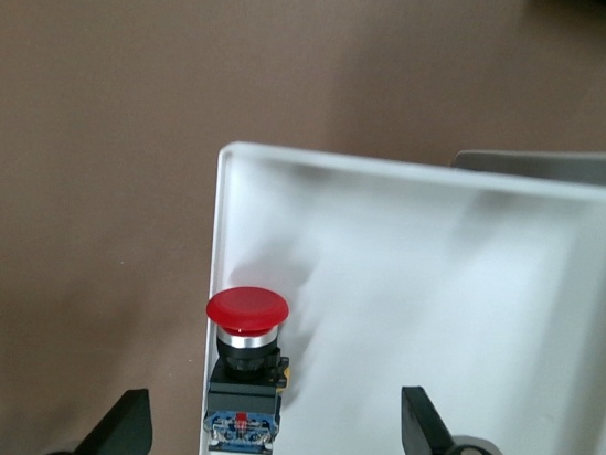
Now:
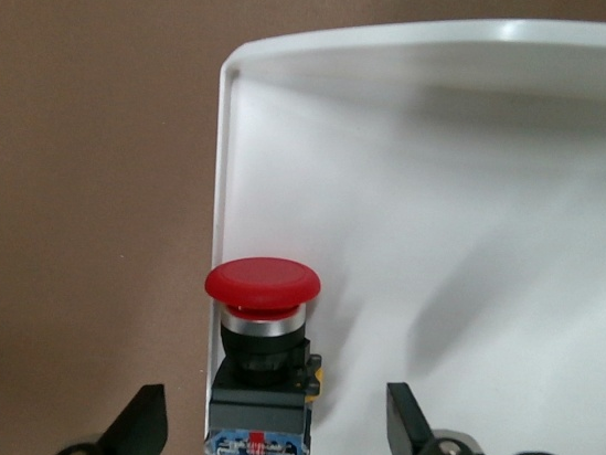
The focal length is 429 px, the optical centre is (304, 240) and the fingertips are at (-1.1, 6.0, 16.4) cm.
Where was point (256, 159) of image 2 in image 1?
[244, 216]
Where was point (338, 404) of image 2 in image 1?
[301, 392]
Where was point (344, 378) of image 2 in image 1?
[305, 374]
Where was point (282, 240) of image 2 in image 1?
[261, 274]
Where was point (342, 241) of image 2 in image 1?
[305, 276]
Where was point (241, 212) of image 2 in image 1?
[232, 254]
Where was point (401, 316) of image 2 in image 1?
[347, 330]
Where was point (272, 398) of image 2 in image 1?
[253, 389]
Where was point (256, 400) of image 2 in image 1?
[241, 390]
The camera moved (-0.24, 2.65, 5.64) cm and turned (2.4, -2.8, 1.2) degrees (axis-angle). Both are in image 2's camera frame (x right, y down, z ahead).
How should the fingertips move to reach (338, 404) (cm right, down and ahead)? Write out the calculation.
Match in image 1: (301, 392)
Lens distortion: small
Without the rotation = (301, 392) rotated by (-2.4, 2.8, -1.2) degrees = (326, 413)
Disparity in x = 326 - 338 = -12 px
Pixels from centre = 326 - 304 = 22 px
Depth = (focal length * move right - pixels from centre * move ahead) / disparity = (429 * (-0.24) - 22 * 5.64) / (-12) = (-102.96 - 124.08) / (-12) = -227.04 / (-12) = 18.9 cm
Right of the camera = (x - centre x) * depth / focal length = (338 - 304) * 18.9 / 429 = 1.5 cm
Down from the camera = (y - centre y) * depth / focal length = (404 - 240) * 18.9 / 429 = 7.2 cm
From the fingertips = (right, down, depth) - fingertips = (1.5, 7.2, 18.9) - (-1.1, 6.0, 16.4) = (2.6, 1.2, 2.5) cm
Between the fingers? no
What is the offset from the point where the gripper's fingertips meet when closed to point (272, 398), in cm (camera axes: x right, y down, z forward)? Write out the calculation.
Match in image 1: (253, 389)
Lens distortion: small
Without the rotation = (253, 389) rotated by (-2.4, 2.8, -1.2) degrees = (277, 410)
Disparity in y = 410 - 398 = 12 px
Pixels from centre = 410 - 240 = 170 px
Depth = (focal length * move down - pixels from centre * move ahead) / disparity = (429 * 2.65 - 170 * 5.64) / 12 = (1136.85 - 958.8) / 12 = 178.05 / 12 = 14.8 cm
Right of the camera = (x - centre x) * depth / focal length = (272 - 304) * 14.8 / 429 = -1.1 cm
Down from the camera = (y - centre y) * depth / focal length = (398 - 240) * 14.8 / 429 = 5.5 cm
From the fingertips = (right, down, depth) - fingertips = (-1.1, 5.5, 14.8) - (-1.1, 6.0, 16.4) = (0.0, -0.5, -1.6) cm
Between the fingers? yes
